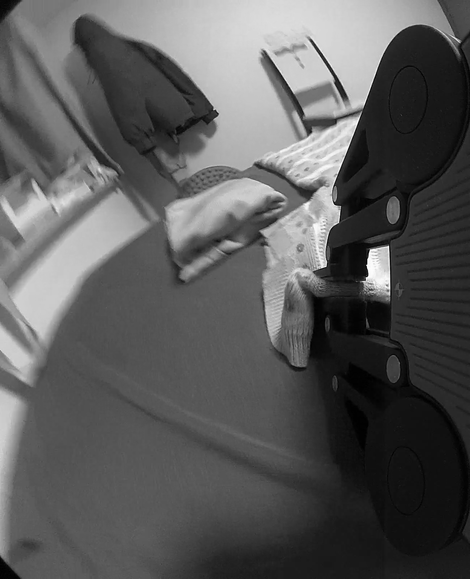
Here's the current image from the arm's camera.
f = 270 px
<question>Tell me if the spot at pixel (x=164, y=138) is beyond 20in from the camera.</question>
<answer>yes</answer>
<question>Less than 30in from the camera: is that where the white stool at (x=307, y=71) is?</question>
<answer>no</answer>
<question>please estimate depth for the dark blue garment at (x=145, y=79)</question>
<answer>31.9in</answer>
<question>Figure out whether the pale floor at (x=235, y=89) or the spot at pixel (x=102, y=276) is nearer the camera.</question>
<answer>the spot at pixel (x=102, y=276)</answer>
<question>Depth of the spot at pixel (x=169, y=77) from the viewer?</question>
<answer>37.9in</answer>
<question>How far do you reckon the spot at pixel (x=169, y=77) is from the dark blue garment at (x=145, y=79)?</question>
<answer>8.6in</answer>
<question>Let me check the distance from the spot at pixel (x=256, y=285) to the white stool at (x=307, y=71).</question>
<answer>65.0in</answer>
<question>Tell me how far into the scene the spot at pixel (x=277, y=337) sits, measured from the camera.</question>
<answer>5.7in</answer>
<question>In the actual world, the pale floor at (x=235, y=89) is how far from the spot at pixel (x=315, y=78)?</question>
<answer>19.2in</answer>
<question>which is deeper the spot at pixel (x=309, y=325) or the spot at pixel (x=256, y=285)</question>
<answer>the spot at pixel (x=256, y=285)</answer>
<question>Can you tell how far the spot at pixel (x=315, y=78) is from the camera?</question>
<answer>47.1in</answer>
